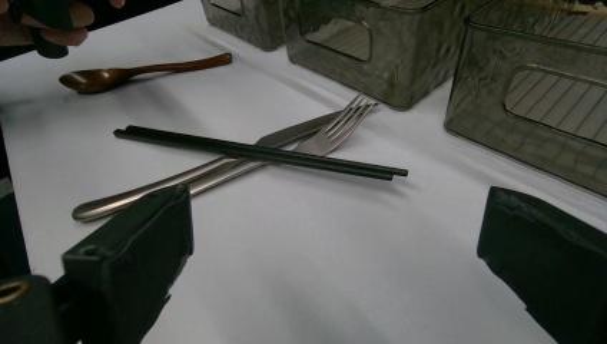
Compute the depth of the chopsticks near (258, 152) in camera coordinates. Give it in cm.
22.1
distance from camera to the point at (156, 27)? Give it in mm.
448
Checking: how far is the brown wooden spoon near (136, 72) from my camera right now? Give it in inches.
13.3
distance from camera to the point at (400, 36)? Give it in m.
0.207
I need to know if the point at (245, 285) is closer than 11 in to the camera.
Yes
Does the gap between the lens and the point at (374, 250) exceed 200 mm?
No
